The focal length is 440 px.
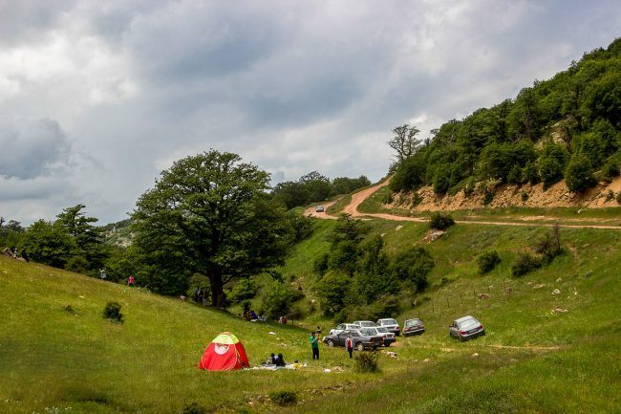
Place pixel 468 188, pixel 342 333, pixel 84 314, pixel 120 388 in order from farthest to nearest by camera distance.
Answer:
pixel 468 188 > pixel 342 333 > pixel 84 314 > pixel 120 388

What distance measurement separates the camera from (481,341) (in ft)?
94.8

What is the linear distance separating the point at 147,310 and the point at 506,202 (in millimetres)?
48436

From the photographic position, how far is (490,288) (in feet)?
131

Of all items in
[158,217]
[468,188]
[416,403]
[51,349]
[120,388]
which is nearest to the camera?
[416,403]

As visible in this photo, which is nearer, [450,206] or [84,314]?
[84,314]

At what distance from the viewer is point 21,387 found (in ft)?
51.3

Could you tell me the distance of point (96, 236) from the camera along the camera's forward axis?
7244 cm

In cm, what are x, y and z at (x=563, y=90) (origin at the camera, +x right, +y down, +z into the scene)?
(4310, -1988, 7556)

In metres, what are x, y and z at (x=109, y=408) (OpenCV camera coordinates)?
(-6.56, 6.58, 14.46)

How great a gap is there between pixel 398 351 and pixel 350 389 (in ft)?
38.6

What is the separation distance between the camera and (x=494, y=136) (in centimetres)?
7369

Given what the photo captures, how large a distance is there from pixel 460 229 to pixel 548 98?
36.5 metres

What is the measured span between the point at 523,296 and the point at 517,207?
86.4 ft

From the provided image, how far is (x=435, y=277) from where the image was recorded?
51000mm

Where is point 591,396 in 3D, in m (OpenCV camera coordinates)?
(7.19, 4.83, 11.32)

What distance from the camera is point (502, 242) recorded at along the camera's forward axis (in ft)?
154

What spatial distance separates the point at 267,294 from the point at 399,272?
65.5ft

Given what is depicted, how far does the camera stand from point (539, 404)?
11172 mm

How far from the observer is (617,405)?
10484mm

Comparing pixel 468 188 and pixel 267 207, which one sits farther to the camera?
pixel 468 188

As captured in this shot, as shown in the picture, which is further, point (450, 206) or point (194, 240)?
point (450, 206)

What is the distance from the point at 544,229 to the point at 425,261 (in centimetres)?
1447
